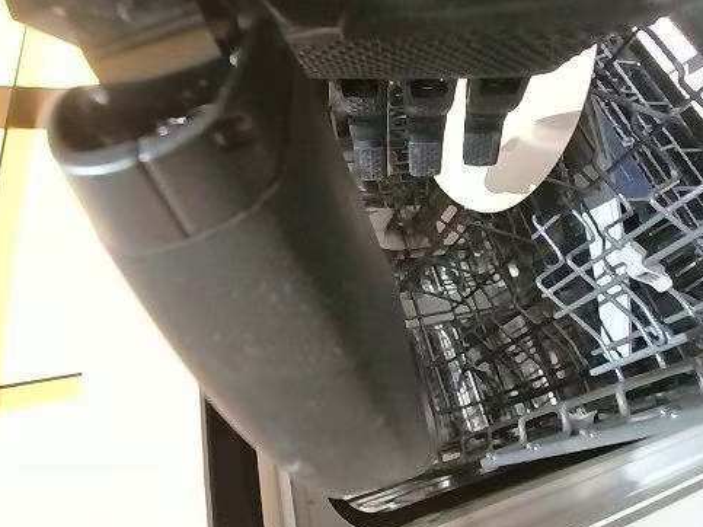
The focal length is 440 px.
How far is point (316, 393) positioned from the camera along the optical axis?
2.56 inches

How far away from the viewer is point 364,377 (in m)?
0.066

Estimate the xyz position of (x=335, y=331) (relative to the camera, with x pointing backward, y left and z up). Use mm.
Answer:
(-60, 2, -9)

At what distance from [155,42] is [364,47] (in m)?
0.037

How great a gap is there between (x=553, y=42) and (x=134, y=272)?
65mm

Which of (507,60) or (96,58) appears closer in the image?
(96,58)

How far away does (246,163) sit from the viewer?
0.147 ft

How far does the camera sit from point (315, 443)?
0.241 feet

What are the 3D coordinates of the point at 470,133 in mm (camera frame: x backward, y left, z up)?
(-148, -41, 45)

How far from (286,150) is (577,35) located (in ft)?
0.145

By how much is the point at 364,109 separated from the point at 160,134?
104mm

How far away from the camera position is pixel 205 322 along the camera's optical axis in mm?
55

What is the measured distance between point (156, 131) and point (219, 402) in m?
0.042

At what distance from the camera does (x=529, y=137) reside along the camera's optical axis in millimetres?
279

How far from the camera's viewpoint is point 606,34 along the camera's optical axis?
57 millimetres

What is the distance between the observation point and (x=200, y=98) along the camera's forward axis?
45mm

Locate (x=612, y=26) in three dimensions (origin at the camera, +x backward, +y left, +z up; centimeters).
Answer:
(-5.3, -3.3, 3.0)

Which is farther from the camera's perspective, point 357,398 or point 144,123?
point 357,398

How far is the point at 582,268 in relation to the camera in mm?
336
